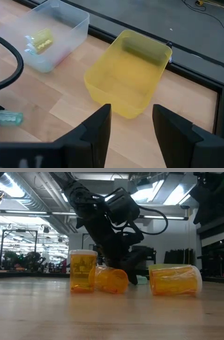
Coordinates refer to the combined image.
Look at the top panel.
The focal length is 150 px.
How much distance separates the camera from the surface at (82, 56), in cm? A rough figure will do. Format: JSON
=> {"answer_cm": 40}
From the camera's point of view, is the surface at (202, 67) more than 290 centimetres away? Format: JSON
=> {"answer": false}
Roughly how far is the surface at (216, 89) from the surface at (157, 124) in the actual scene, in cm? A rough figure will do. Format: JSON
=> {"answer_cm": 35}
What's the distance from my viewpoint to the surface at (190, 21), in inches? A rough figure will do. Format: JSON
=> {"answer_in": 93}
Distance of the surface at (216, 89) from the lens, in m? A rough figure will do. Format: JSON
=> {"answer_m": 0.36}
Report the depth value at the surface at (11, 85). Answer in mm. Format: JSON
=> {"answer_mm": 335}
